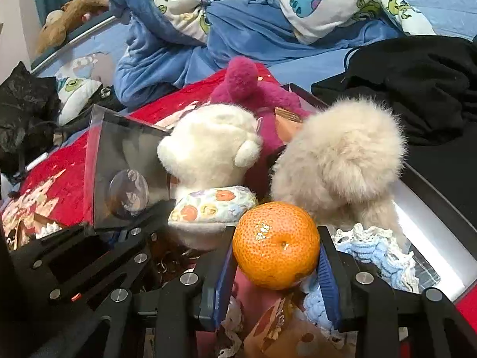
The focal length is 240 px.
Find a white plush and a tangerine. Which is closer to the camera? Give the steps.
White plush: pixel (214, 141), depth ≈ 13.8 cm
Tangerine: pixel (276, 245), depth ≈ 9.4 cm
Depths: 9.4 < 13.8
Closer to the camera: tangerine
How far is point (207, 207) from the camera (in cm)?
13.3
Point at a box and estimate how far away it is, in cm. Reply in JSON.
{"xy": [451, 223], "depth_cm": 10.6}
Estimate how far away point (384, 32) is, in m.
0.652
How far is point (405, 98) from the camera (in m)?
0.233
